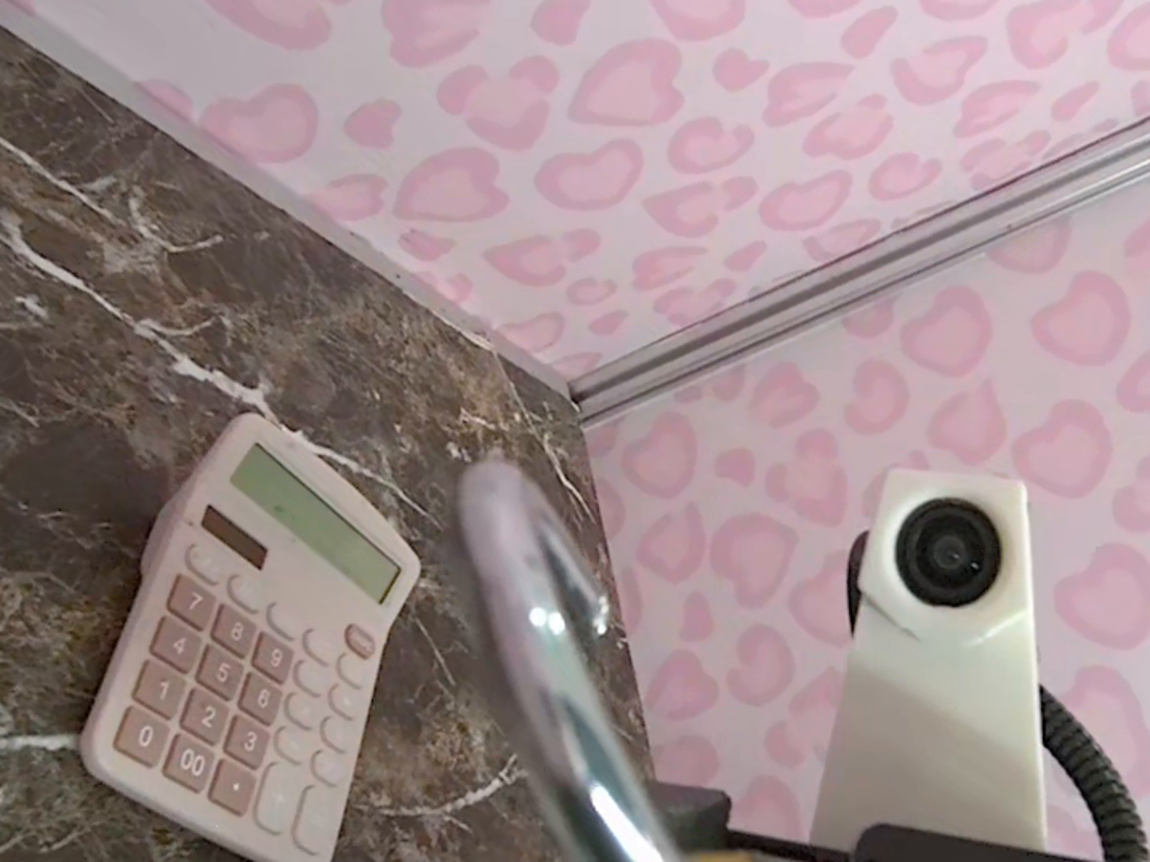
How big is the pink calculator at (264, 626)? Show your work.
True size ≈ 14.7 cm
Edge pixels: (195, 829), (322, 461)
Size in the image = √((322 − 195)² + (829 − 461)²) = 389 px
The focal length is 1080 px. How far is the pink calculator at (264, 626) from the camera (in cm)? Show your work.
Distance from the camera = focal length × true size ÷ size in the image = 1080 × 14.7 ÷ 389 = 40.8 cm
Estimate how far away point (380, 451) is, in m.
0.605
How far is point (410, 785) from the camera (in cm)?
52.8
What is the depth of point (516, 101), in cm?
63.3
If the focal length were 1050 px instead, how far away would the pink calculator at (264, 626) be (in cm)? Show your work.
Distance from the camera = focal length × true size ÷ size in the image = 1050 × 14.7 ÷ 389 = 39.7 cm
